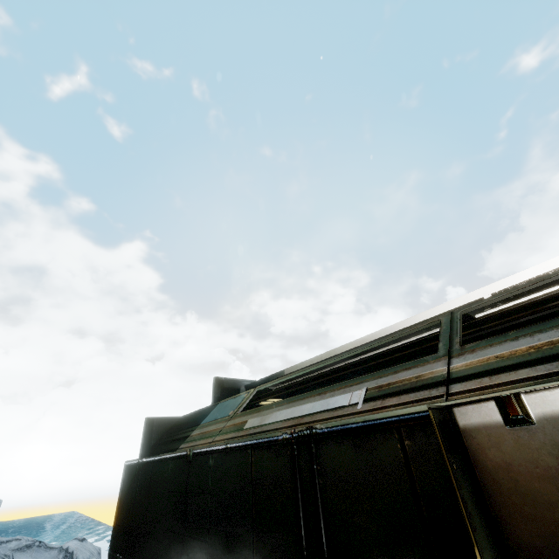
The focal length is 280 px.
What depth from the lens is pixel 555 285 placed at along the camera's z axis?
10.7ft

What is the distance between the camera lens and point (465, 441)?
5.76ft

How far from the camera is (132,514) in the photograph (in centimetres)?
509

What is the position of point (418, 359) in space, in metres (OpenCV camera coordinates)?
(1.27, 0.73, 2.56)

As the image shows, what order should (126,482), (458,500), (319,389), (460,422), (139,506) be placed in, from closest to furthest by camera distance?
(458,500), (460,422), (319,389), (139,506), (126,482)

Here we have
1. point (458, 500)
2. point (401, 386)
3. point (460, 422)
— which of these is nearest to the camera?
point (458, 500)

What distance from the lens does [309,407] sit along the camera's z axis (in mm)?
3131

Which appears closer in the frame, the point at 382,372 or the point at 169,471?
the point at 382,372

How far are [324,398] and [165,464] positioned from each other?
3.27m

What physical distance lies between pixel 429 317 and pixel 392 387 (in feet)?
9.99

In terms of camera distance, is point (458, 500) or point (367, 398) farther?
point (367, 398)

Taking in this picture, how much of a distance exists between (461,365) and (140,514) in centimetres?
575

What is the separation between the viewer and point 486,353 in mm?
2062

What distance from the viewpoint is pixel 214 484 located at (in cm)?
333

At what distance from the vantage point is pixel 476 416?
68.4 inches

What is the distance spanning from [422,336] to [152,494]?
16.3 ft

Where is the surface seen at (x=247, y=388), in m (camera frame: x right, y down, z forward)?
(-1.00, 3.42, 8.80)

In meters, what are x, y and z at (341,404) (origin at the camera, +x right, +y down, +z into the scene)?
(0.62, 1.23, 2.75)

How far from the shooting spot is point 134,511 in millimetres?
5070

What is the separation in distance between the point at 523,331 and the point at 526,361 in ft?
1.07

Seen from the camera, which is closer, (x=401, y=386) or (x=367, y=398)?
(x=401, y=386)

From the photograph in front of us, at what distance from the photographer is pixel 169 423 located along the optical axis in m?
7.18

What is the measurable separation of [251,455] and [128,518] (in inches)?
166
